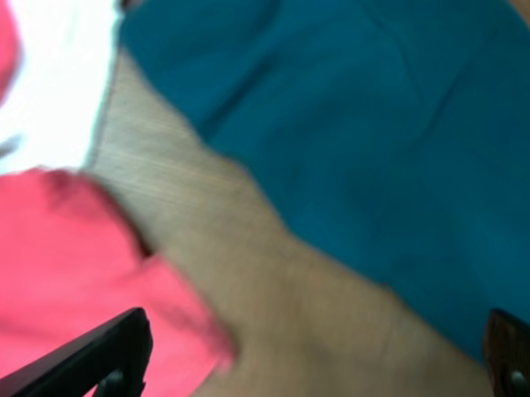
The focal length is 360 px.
To line the gripper up with the blue cloth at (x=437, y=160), it needs to move 8 cm to the right.
The blue cloth sits 24 cm from the camera.
